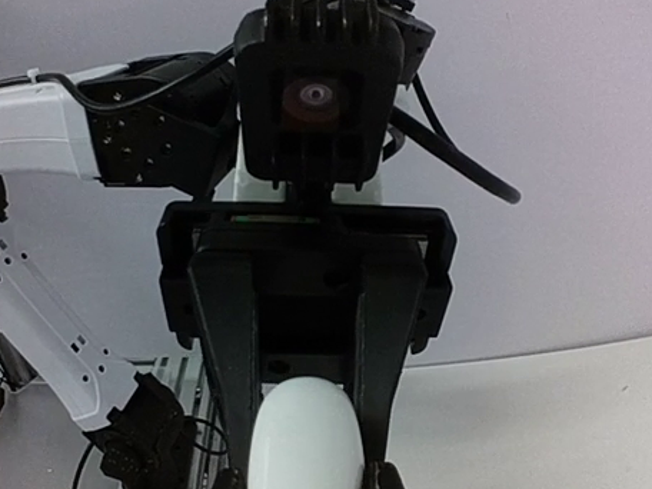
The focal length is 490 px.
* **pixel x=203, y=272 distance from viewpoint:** 15 centimetres
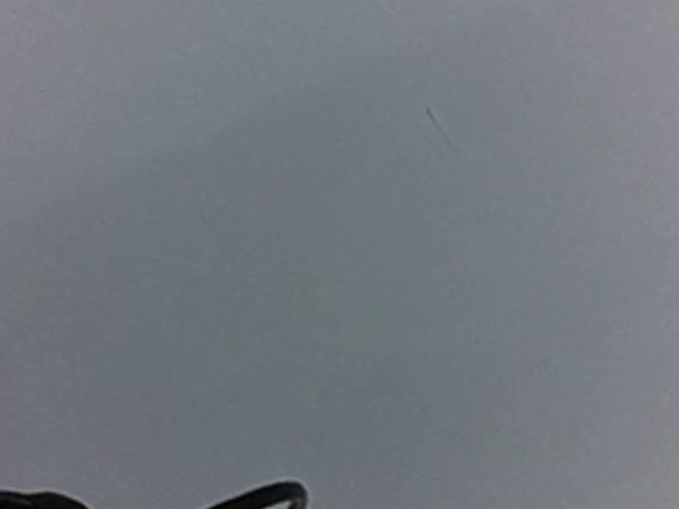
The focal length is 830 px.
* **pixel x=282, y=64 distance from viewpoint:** 42 centimetres
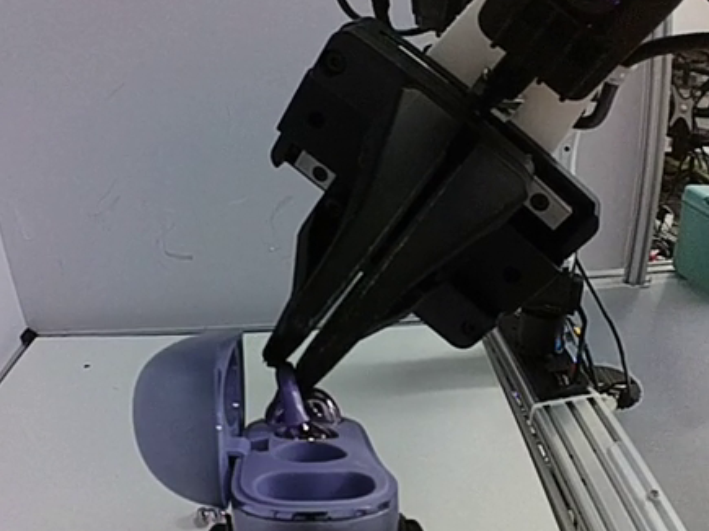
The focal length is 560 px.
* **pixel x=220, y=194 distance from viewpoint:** 79 centimetres
